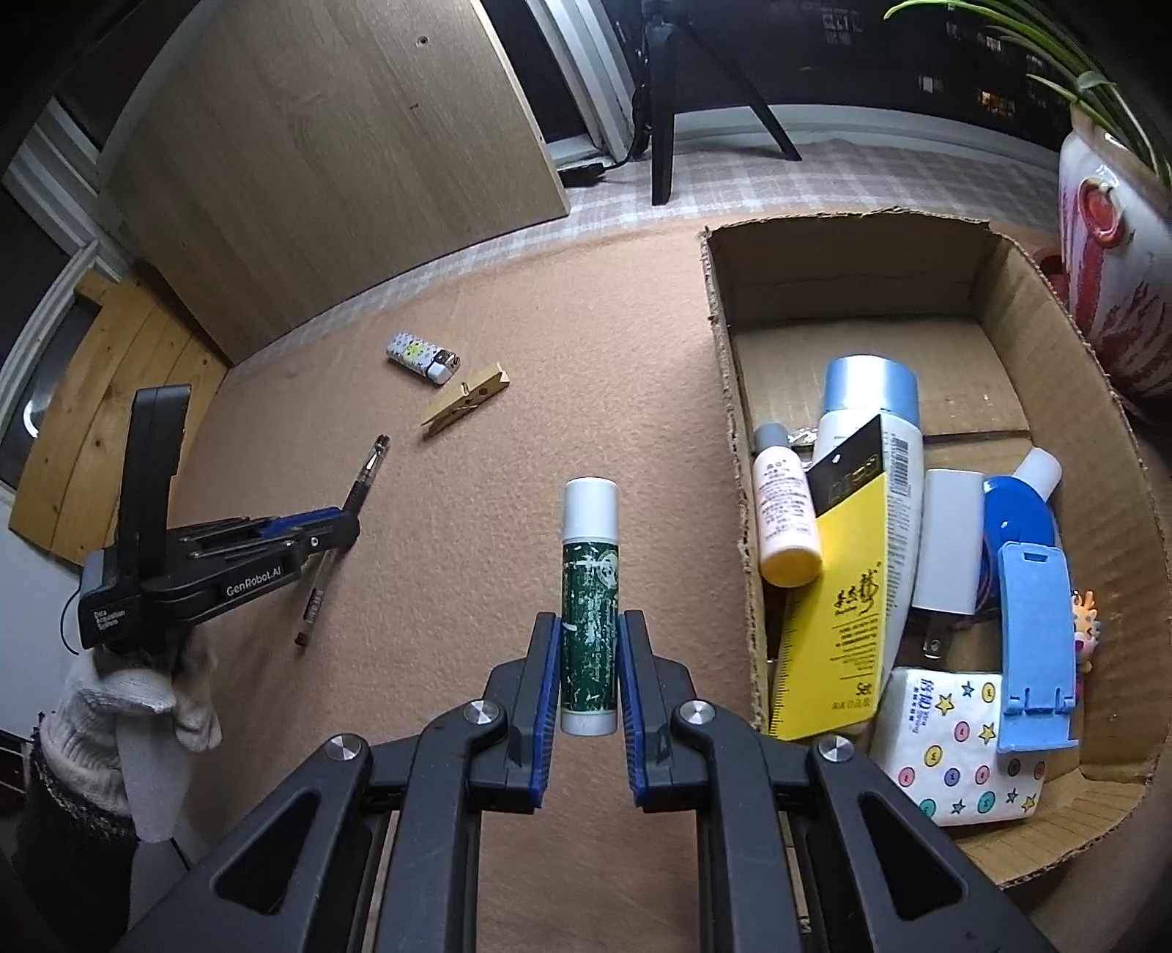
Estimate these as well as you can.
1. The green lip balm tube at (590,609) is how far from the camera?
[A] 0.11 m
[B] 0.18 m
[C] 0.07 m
A
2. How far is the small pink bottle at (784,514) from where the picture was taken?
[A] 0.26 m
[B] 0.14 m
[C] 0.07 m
B
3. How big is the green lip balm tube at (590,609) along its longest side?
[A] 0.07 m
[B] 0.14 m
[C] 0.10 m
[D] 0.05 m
A
